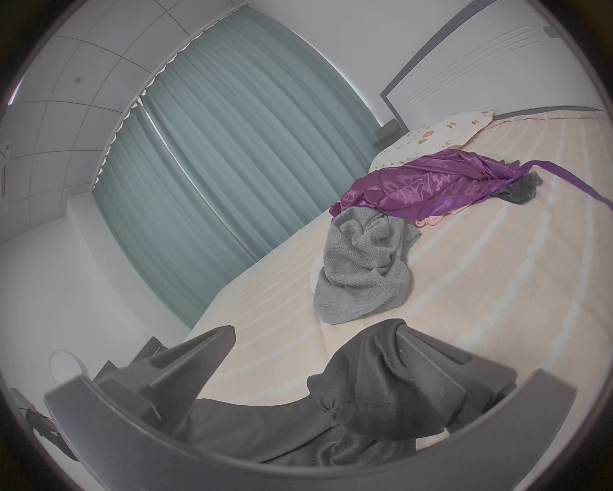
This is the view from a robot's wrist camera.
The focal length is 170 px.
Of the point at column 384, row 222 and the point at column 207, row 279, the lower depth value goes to the point at column 384, row 222.
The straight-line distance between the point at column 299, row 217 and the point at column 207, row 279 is 1.2 metres.
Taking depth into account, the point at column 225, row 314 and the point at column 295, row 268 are 0.4 metres apart.
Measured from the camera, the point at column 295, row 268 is 0.6 metres away.
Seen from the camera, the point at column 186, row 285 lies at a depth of 1.7 metres.
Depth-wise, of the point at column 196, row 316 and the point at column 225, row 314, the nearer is the point at column 225, row 314.
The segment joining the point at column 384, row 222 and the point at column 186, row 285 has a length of 2.2 metres.
